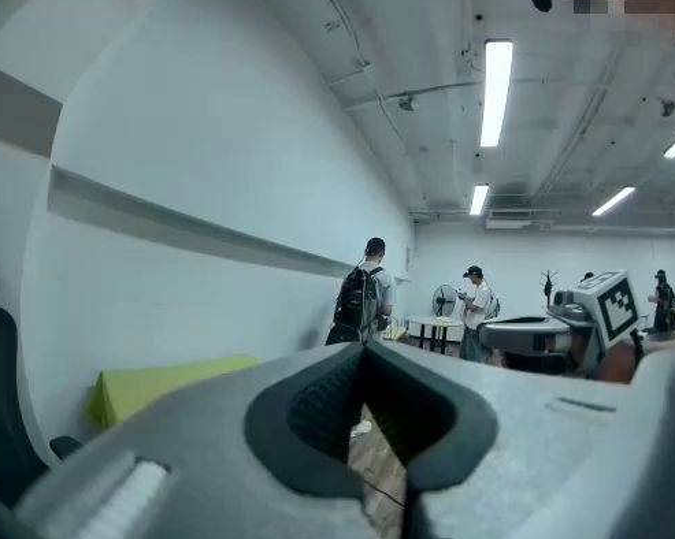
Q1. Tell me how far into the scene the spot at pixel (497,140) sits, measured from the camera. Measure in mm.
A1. 1459 mm.

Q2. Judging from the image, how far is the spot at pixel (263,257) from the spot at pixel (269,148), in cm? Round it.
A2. 73 cm.

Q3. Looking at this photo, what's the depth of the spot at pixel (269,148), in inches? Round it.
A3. 46 in.

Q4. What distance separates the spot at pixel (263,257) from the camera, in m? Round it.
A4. 1.43 m.

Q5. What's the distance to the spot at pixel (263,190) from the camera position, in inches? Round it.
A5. 46 in.

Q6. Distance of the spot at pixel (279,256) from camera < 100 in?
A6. Yes.

